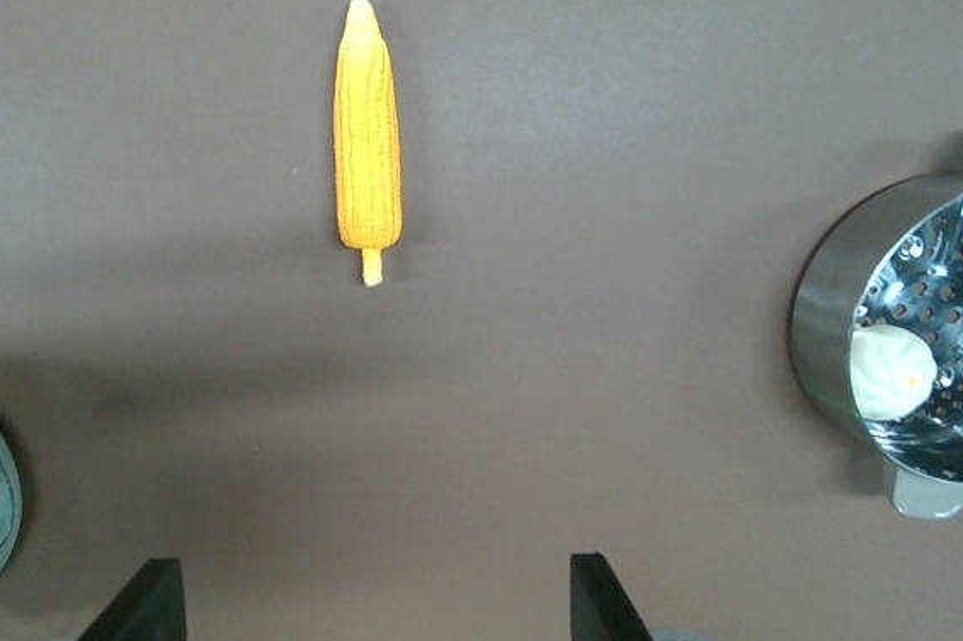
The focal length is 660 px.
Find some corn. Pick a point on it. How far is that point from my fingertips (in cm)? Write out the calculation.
Where the fingertips would meet: pixel (379, 563), depth ~ 16.4 cm
Corn: pixel (368, 130), depth ~ 46.7 cm
Ahead = object depth - fingertip depth = 46.7 - 16.4 = 30.3 cm
Right of the fingertips ~ -2.8 cm
Down from the fingertips ~ -19.8 cm
Distance = sqrt(ahead**2 + right**2 + down**2) = sqrt(30.3**2 + (-2.8)**2 + (-19.8)**2) = 36.3 cm
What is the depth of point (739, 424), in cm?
57.2
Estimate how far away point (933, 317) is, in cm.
55.5
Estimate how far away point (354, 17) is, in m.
0.46
